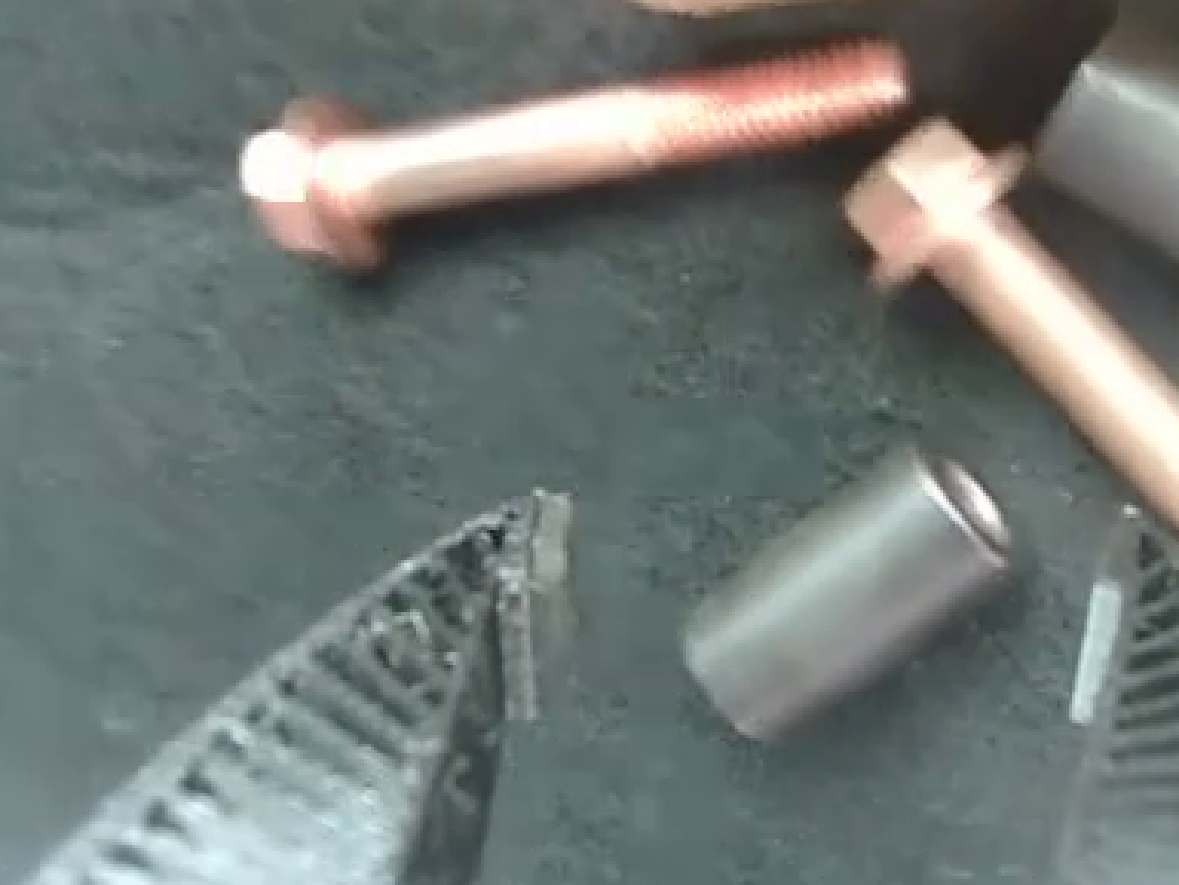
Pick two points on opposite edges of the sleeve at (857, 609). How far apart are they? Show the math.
True span ~ 1.7 cm
Edge pixels: (796, 523), (896, 662)
Span in pixels = sqrt((896 - 796)**2 + (662 - 523)**2) = 171 px
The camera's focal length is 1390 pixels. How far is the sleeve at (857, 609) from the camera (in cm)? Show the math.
Distance from the camera = focal length * true span / span in pixels = 1390 * 1.7 / 171 = 13.8 cm
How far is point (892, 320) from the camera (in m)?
0.16
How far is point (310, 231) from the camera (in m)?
0.17
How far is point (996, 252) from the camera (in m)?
0.14
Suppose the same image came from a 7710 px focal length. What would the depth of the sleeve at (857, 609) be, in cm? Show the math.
Distance from the camera = focal length * true span / span in pixels = 7710 * 1.7 / 171 = 76.6 cm
